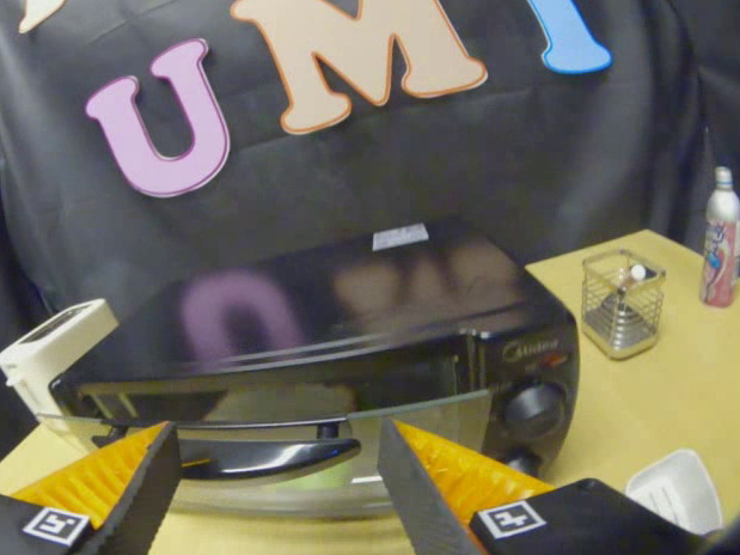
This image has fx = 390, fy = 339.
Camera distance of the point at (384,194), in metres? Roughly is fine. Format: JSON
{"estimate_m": 0.64}
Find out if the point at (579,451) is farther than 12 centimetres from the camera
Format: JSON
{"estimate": true}
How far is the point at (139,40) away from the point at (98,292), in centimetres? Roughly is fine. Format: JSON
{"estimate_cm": 62}
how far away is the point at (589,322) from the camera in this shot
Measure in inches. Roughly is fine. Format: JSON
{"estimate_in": 16}
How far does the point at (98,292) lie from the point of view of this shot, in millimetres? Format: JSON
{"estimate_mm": 708}
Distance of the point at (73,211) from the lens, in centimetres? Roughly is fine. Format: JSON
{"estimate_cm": 64}
